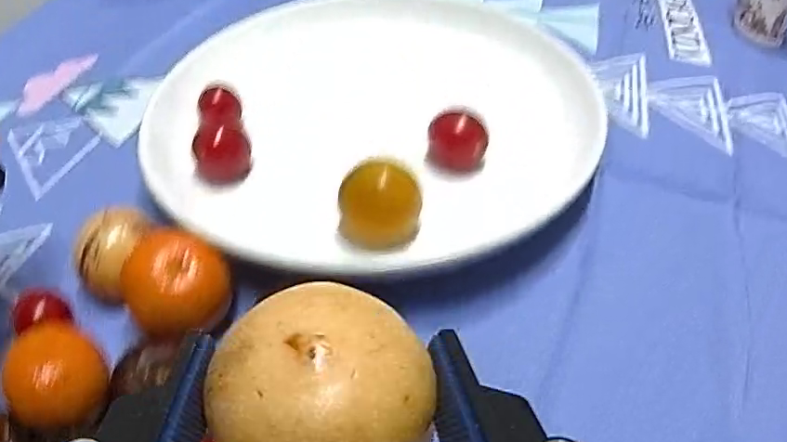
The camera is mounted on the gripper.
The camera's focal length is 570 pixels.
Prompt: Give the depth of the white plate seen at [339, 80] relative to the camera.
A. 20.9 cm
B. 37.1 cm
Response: B. 37.1 cm

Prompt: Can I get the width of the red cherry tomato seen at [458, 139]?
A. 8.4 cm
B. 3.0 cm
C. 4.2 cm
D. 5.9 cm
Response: B. 3.0 cm

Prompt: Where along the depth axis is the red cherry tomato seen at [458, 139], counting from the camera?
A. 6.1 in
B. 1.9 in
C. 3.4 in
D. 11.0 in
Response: D. 11.0 in

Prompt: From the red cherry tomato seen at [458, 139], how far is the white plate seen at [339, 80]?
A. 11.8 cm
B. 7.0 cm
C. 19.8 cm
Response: A. 11.8 cm

